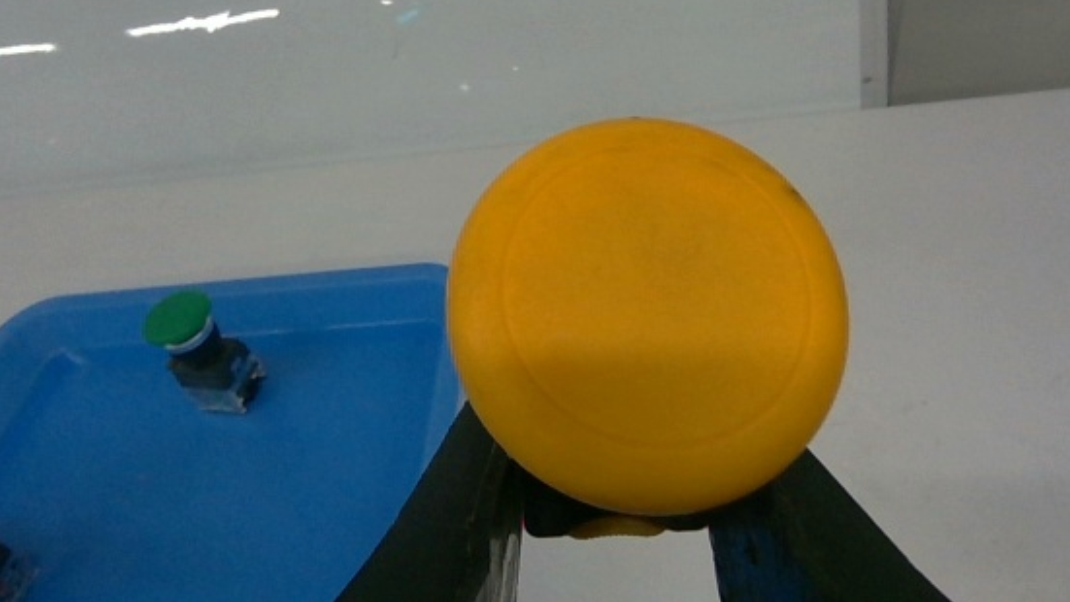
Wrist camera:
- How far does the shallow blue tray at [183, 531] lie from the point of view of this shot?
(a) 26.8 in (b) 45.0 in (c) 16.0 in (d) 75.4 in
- c
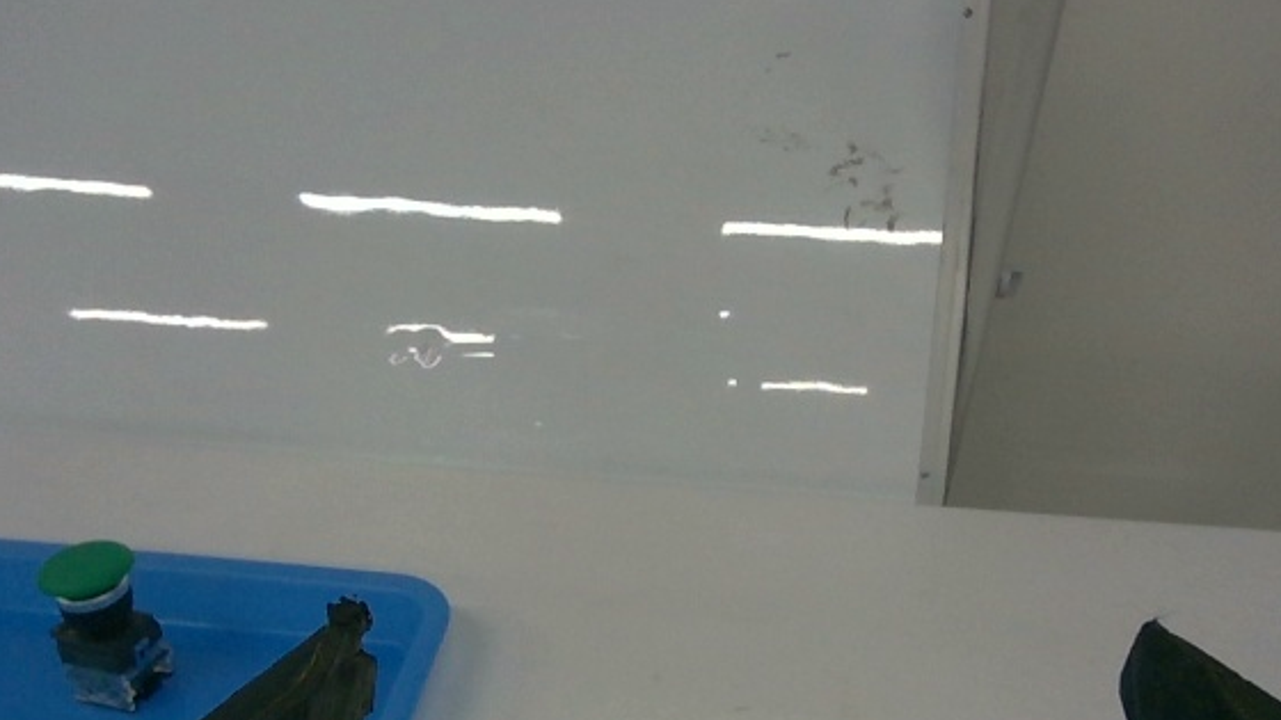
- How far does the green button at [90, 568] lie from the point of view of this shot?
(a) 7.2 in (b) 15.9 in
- b
